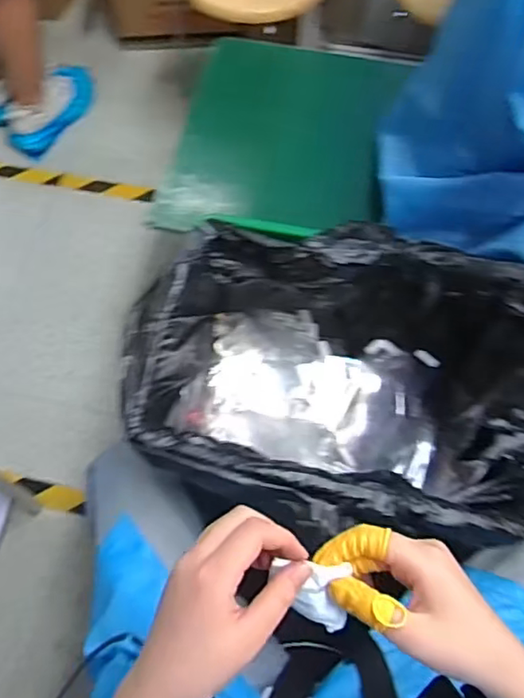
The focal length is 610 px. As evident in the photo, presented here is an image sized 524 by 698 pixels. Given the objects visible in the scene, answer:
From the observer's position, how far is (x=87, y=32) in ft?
5.841

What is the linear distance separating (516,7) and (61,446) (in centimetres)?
106.3

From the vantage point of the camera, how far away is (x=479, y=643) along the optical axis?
353mm

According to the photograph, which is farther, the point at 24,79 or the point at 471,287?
the point at 24,79

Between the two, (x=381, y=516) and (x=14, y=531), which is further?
(x=14, y=531)

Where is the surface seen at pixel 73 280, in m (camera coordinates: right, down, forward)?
(-0.440, -0.160, 1.386)

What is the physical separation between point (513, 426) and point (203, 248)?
1.349 feet

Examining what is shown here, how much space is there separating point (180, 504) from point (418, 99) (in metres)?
0.596

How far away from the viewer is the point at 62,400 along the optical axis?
1.250 meters

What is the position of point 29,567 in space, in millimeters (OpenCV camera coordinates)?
(-439, 411, 1118)

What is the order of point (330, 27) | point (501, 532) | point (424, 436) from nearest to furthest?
point (501, 532) < point (424, 436) < point (330, 27)

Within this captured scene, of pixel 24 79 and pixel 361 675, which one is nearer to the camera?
pixel 361 675

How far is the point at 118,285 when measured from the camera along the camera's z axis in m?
1.298

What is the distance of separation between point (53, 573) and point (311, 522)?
723 mm

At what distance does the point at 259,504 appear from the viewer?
1.988 feet

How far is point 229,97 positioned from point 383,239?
1.588ft

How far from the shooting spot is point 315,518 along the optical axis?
59.3cm

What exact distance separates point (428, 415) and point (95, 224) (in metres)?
0.936

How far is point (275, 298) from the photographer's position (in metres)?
0.846

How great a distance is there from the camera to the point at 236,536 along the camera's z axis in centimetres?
35.4

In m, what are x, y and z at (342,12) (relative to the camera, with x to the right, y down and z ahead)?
(0.208, -0.887, 1.604)

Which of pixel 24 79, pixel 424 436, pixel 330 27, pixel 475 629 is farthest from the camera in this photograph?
pixel 330 27

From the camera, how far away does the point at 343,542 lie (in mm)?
376
